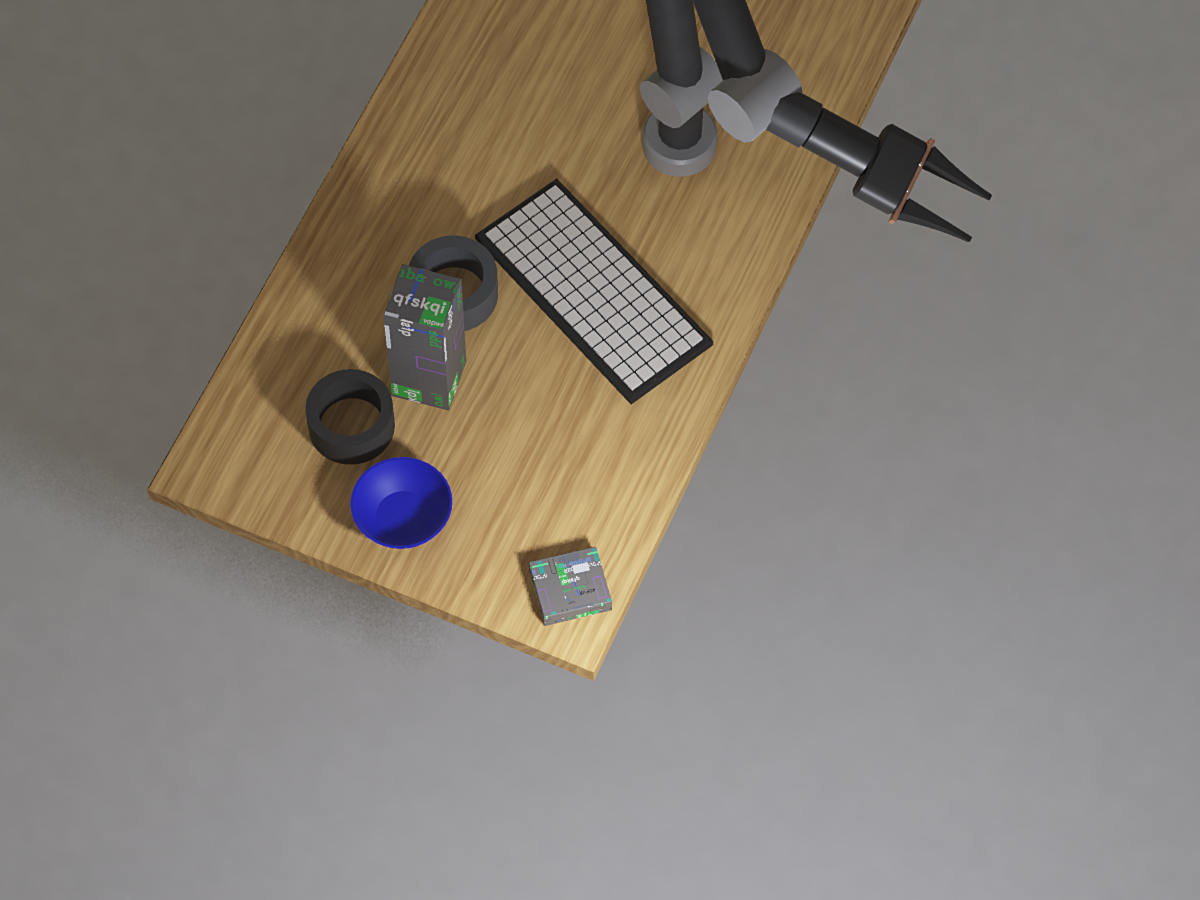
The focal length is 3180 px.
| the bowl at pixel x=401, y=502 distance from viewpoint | 375 centimetres |
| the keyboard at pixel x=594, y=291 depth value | 387 centimetres |
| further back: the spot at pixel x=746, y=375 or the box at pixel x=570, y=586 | the spot at pixel x=746, y=375 |
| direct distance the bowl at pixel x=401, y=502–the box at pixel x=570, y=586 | 23 centimetres |
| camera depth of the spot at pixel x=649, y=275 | 389 centimetres |
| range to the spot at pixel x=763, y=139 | 400 centimetres |
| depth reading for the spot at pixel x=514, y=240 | 391 centimetres |
